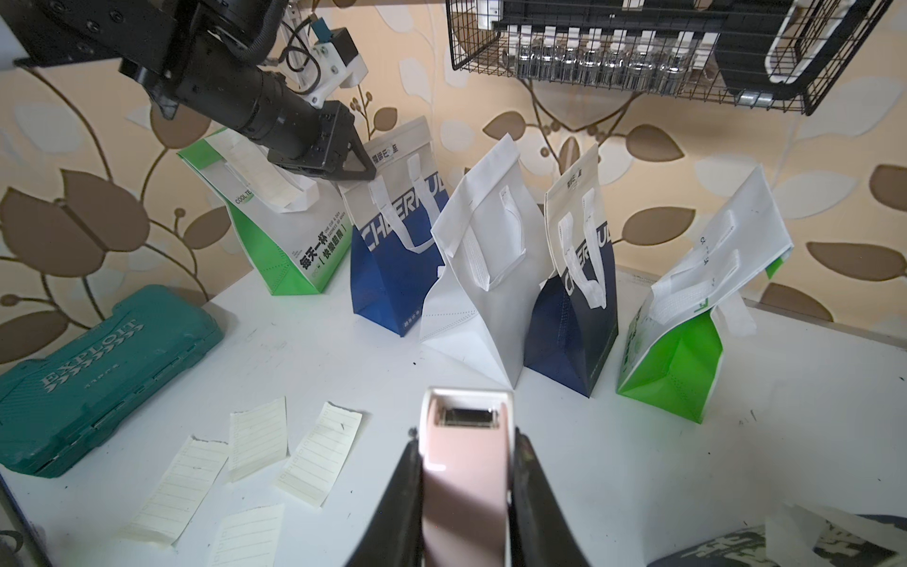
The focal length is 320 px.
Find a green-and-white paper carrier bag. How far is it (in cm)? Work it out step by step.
Location: (672, 355)
Opposite edges: (647, 403), (772, 194)
Size in pixels = √((772 − 647)² + (403 − 194)²) = 244 px
Physical size ≈ 26.4 cm
Distance from the camera = focal length × physical size ÷ size in pixels = 320 × 26.4 ÷ 244 = 34.6 cm
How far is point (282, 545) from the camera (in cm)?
34.8
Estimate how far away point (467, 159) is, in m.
0.661
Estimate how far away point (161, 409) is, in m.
0.472
